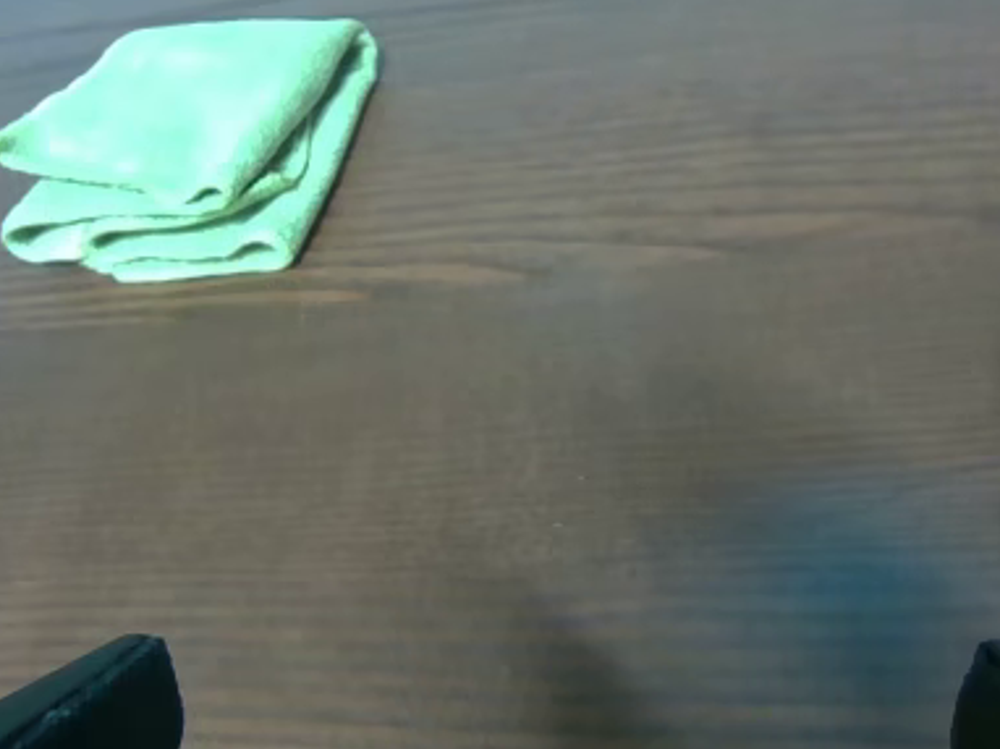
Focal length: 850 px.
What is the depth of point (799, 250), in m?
0.297
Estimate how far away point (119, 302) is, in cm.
34.0
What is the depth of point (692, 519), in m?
0.238
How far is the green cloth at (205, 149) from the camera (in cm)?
36.2
